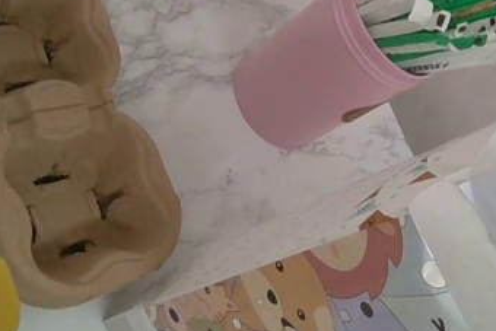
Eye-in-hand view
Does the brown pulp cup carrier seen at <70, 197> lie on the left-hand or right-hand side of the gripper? left
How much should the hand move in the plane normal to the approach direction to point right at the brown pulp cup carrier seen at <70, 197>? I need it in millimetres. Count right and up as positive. [-146, -147]
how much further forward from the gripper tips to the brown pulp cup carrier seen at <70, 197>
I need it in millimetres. 212
